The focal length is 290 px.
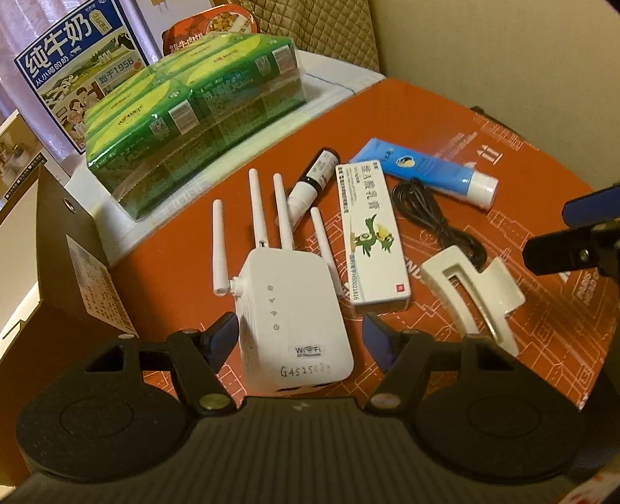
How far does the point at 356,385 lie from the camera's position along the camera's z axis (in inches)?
6.90

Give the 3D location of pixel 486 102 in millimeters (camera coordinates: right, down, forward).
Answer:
(528, -438, 667)

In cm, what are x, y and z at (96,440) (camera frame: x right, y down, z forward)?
(-4.3, 3.9, 3.8)

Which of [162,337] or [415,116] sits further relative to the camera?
[415,116]

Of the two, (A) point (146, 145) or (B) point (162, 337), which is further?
(A) point (146, 145)

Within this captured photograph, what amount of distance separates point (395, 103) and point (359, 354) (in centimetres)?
29.9

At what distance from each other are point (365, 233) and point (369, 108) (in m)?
0.209

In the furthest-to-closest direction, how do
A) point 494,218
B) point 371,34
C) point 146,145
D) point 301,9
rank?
point 371,34
point 301,9
point 146,145
point 494,218

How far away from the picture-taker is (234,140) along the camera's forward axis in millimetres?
319

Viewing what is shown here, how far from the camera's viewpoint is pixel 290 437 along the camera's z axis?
5.0cm

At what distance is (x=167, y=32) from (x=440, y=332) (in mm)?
696

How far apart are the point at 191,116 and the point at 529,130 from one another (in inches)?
33.71

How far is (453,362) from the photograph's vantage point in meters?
0.085

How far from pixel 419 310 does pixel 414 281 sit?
0.022 metres

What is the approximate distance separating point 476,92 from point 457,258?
2.597 ft

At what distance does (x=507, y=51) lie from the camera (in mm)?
489

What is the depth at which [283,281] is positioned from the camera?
167mm

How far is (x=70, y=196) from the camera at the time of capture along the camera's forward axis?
27.0 centimetres

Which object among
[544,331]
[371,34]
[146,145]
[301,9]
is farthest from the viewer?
[371,34]

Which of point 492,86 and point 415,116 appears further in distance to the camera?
point 492,86

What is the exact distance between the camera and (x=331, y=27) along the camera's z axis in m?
0.628

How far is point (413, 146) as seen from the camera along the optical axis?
277mm

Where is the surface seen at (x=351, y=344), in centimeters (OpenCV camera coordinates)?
(2.8, 6.3, 19.1)
